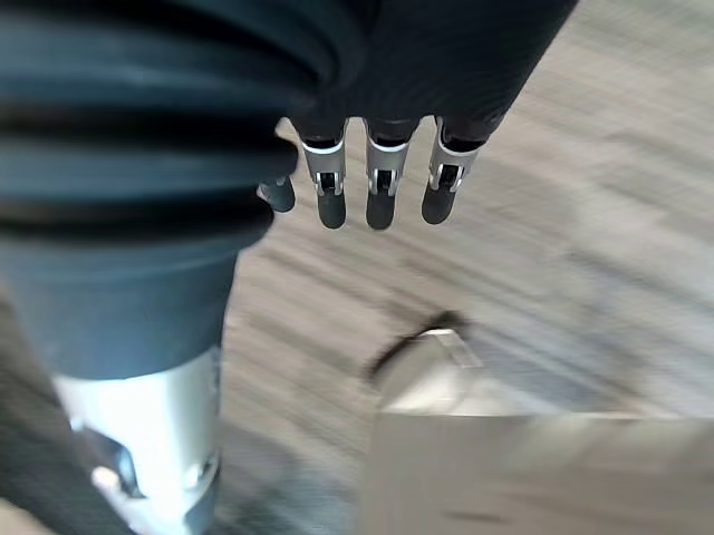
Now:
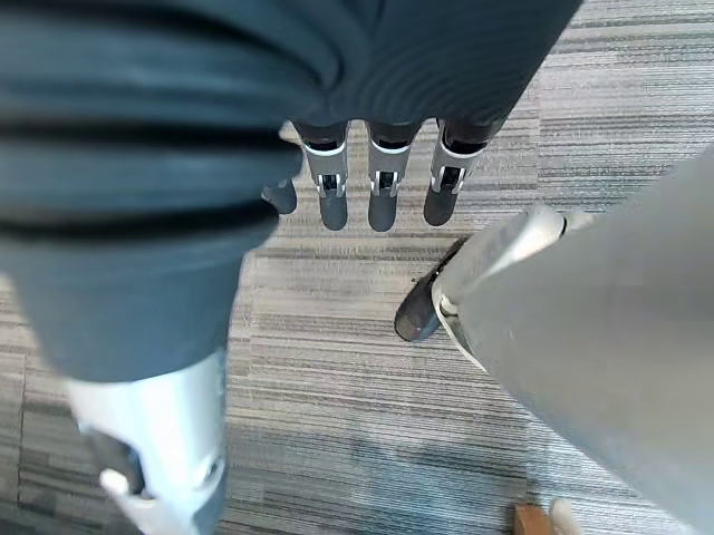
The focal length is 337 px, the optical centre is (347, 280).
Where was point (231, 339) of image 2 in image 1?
hidden
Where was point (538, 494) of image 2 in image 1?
out of view
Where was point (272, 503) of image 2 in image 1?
hidden
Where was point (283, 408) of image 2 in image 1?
hidden
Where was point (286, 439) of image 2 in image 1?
hidden
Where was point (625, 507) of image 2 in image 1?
out of view
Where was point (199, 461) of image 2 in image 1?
on the gripper
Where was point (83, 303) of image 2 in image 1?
on the gripper
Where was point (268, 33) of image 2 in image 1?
on the gripper
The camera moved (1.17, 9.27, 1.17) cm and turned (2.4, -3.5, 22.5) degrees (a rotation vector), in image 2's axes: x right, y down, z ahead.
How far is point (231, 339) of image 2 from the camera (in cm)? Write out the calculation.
Same point in image 1: hidden, so can't triangulate
Depth ≈ 57.7 cm
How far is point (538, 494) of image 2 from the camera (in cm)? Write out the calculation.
Same point in image 1: out of view, so can't triangulate
Depth ≈ 49.4 cm
